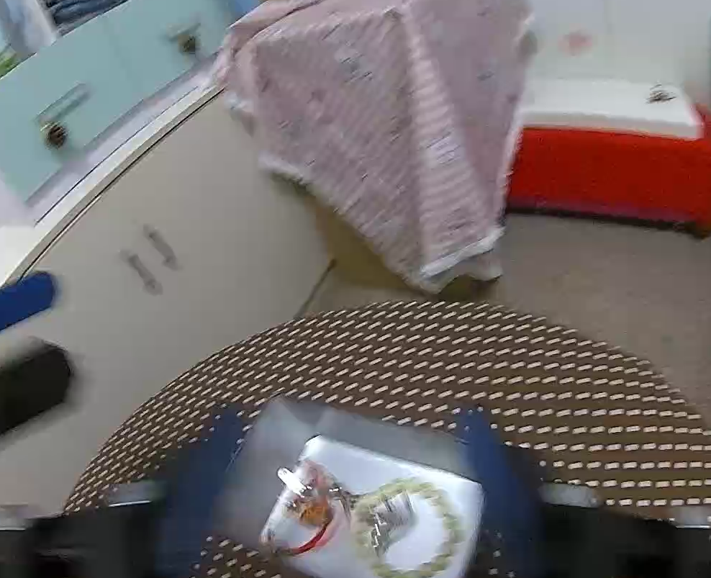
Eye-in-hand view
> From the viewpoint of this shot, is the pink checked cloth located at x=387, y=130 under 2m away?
yes
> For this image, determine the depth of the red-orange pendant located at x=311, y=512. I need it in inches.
Around 10.3in.
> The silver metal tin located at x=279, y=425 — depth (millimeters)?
I'd say 261mm.
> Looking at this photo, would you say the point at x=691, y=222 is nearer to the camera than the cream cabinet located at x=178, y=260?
no
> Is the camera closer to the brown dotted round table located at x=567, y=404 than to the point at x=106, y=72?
yes
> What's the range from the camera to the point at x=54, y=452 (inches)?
It's 26.4in away.
